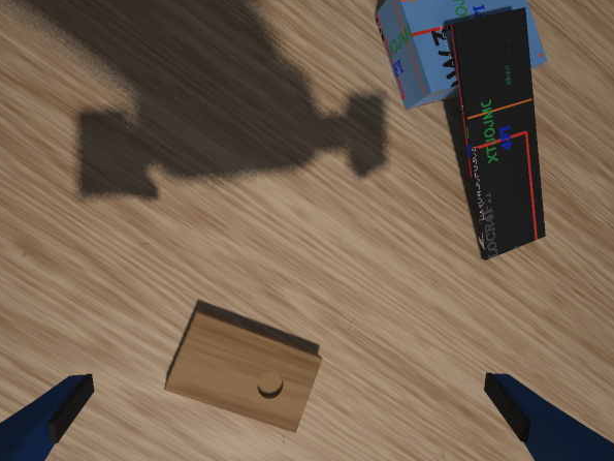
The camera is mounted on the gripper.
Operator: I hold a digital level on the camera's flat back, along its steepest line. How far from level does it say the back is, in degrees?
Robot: 15 deg
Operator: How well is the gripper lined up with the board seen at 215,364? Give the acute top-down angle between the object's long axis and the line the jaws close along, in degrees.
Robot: 22 deg
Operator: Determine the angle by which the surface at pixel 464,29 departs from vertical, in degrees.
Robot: 74 deg
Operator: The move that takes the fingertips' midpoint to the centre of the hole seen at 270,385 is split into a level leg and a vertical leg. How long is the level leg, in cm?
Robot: 3.6 cm
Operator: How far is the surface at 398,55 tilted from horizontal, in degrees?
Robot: 90 deg
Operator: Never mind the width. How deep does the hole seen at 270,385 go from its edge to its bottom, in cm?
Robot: 0.3 cm
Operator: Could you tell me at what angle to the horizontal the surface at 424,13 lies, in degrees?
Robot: 0 deg
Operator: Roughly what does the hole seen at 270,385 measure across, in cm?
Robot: 1.3 cm
